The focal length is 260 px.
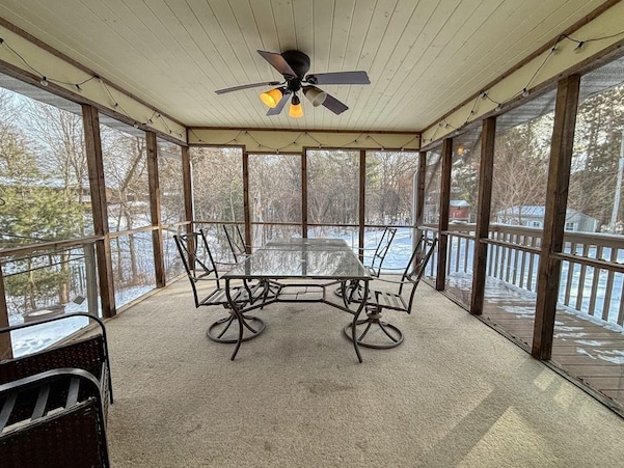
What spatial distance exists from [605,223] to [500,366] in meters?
1.47

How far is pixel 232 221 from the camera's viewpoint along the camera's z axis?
16.4ft

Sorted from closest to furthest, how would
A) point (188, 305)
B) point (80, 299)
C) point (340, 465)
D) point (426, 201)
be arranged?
point (340, 465) < point (80, 299) < point (188, 305) < point (426, 201)

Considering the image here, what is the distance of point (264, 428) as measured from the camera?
155cm

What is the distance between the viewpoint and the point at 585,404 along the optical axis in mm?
1765

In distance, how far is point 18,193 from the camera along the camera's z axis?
2.12m

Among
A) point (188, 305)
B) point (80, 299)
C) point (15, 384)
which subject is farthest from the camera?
point (188, 305)

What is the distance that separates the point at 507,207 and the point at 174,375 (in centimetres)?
373

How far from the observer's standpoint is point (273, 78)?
9.18 ft

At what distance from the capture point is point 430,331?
275cm

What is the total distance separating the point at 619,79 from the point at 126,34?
3750mm

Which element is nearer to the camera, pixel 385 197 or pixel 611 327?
pixel 611 327

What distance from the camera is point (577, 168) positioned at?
2154 mm

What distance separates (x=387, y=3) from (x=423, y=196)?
141 inches

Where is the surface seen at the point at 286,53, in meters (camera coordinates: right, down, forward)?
(-0.23, -1.57, 2.22)

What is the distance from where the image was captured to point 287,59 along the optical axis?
2.25m

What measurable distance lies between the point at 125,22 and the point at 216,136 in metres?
2.90

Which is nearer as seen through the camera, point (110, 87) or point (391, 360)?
point (391, 360)

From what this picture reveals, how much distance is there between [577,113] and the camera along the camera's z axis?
81.0 inches

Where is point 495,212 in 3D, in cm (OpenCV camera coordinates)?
(219, -26, 307)

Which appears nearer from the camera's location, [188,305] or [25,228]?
[25,228]

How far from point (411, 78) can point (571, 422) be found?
3119 mm

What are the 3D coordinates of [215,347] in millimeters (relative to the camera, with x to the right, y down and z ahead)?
(-908, 1061, 2433)
